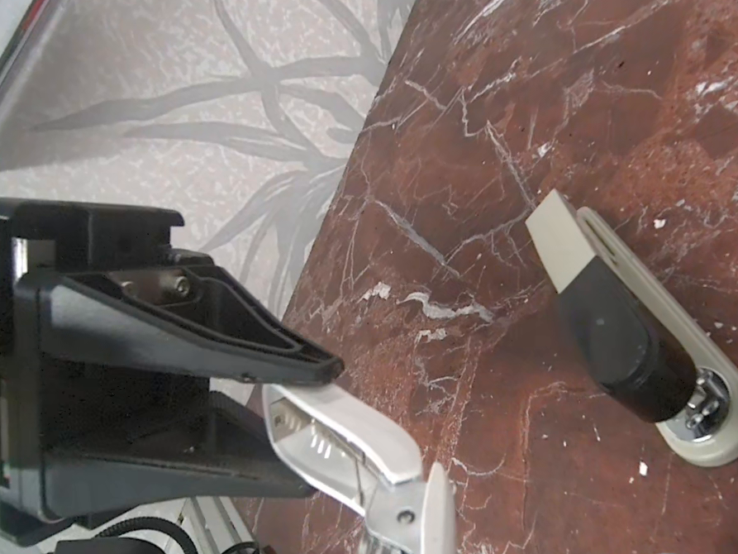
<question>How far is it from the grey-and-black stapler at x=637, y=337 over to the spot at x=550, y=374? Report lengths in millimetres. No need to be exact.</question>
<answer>110 mm.</answer>
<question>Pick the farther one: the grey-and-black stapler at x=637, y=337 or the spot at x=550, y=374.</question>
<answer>The spot at x=550, y=374.</answer>
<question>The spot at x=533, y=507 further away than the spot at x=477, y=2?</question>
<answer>No.</answer>
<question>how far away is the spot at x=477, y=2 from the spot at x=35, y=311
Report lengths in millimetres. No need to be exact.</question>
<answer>529 mm.</answer>
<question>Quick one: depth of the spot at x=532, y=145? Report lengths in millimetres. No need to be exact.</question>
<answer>390 mm.</answer>
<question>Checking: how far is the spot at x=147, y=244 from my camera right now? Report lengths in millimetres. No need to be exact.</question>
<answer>203 mm.</answer>
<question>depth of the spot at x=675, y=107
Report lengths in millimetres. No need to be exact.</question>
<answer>291 mm.</answer>
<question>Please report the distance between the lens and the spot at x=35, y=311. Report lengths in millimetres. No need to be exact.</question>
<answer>164 mm.</answer>
